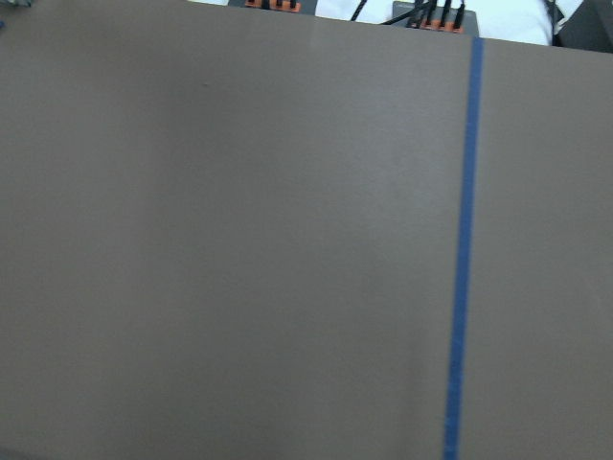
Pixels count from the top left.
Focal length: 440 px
Q1. How far into the scene is pixel (540, 207), counting from the camera in mm? Format: JSON
A1. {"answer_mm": 349}

Q2. Is pixel (163, 418) nearer than 200 millimetres to the camera or not? Format: JSON
A2. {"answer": false}

Q3. Distance of pixel (448, 254) from the lens in mm? Format: JSON
A3. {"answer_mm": 336}

Q4. what is distance of pixel (519, 166) to the camera
(Unit: mm) Format: JSON
A4. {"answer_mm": 357}

